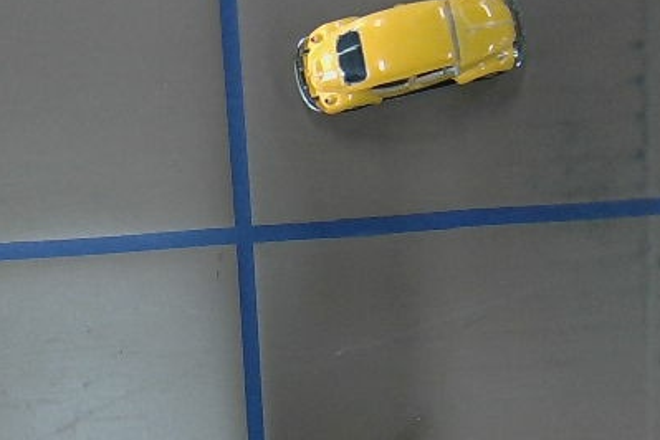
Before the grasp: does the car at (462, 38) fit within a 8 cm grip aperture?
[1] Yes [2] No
1
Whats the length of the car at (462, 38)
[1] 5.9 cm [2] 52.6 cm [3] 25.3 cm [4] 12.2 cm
4
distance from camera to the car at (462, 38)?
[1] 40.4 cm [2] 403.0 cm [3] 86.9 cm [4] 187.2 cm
1
